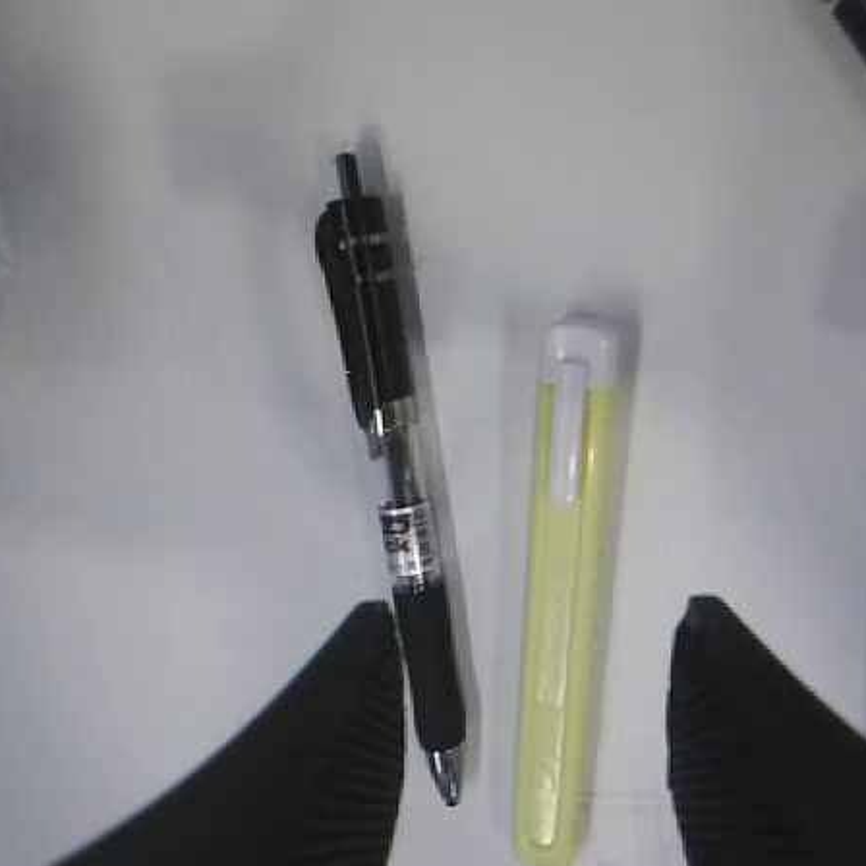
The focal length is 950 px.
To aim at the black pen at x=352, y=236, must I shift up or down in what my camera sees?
Up.
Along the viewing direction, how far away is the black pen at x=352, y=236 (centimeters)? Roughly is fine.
19 centimetres.
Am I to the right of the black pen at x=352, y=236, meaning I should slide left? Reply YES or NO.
YES.
